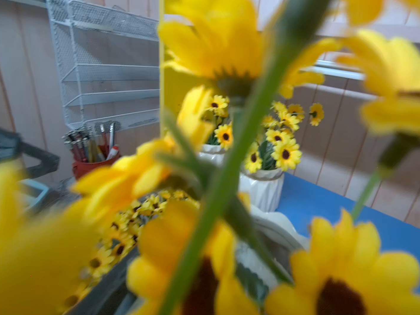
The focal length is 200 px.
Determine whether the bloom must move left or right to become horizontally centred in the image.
left
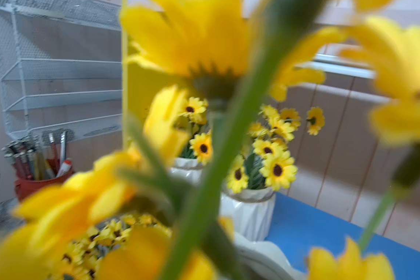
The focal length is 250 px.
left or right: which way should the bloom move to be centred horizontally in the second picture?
left
